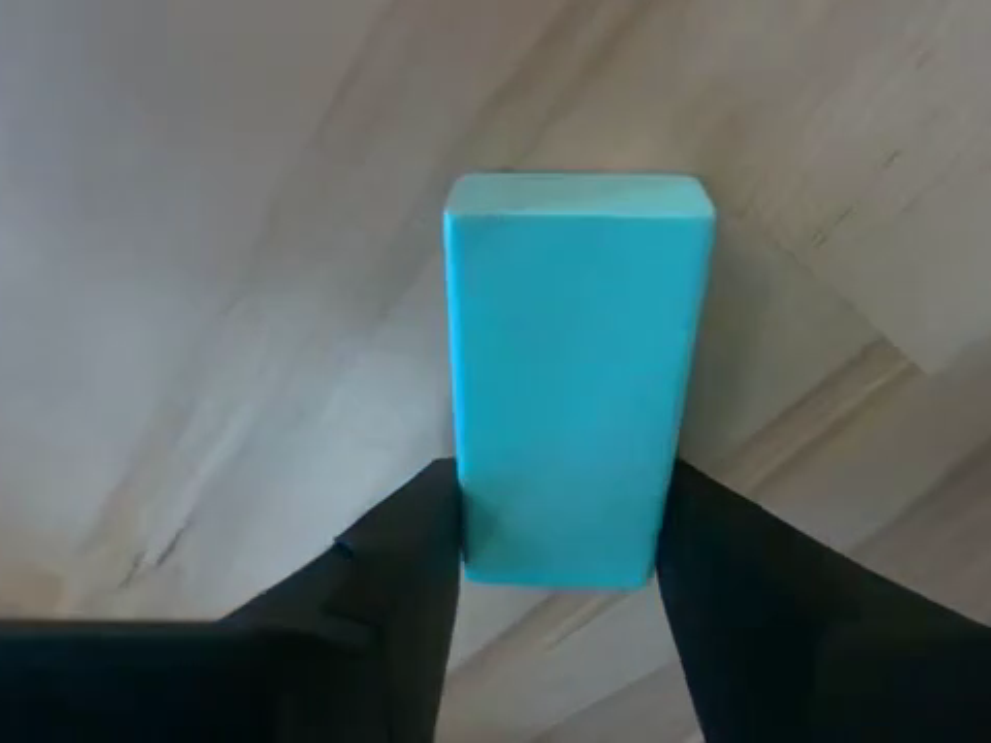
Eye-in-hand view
Q1. For my lab report, what is the width of the teal rectangular block at (577,248) in cm? A rough figure will do. Digits only.
A1. 3

